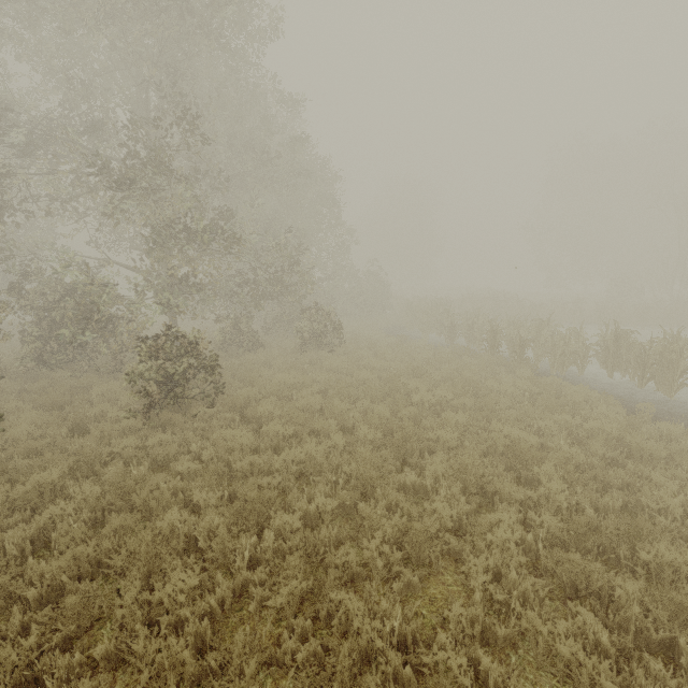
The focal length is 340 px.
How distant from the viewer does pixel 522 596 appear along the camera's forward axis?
3.86m

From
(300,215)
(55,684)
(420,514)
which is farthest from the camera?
(300,215)

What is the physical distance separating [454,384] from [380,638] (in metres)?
8.01

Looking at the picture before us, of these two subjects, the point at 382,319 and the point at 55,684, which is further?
the point at 382,319

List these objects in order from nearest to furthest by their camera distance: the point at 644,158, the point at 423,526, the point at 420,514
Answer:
the point at 423,526 < the point at 420,514 < the point at 644,158

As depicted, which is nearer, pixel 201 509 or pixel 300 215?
pixel 201 509

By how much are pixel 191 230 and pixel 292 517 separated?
9424 mm

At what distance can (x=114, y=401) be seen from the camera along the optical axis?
1014 centimetres

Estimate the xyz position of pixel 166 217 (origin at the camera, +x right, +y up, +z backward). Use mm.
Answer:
(-5253, 3729, -10156)

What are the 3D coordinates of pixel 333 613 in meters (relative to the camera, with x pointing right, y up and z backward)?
(-0.11, -2.98, -3.81)

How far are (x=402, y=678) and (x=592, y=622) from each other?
1974 mm

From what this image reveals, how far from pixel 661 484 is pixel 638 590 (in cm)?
307

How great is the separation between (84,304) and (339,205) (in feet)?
48.7

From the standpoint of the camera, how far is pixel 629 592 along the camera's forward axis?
3.58 meters

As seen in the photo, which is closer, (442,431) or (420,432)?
(442,431)

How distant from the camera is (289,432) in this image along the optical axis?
287 inches

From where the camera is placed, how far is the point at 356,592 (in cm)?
418

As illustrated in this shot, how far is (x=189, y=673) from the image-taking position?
3.21 metres

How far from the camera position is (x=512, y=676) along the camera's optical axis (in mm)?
3285

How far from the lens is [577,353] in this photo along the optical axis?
12.5 m

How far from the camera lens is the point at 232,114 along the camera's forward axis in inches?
607
